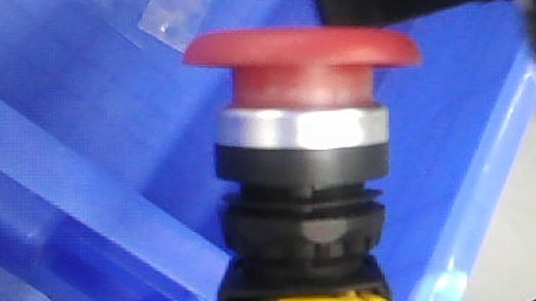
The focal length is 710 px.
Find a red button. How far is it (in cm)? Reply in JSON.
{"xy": [286, 66], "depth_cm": 10.2}
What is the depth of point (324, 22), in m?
0.207
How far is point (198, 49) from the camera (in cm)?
10.4
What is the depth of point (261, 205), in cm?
10.8
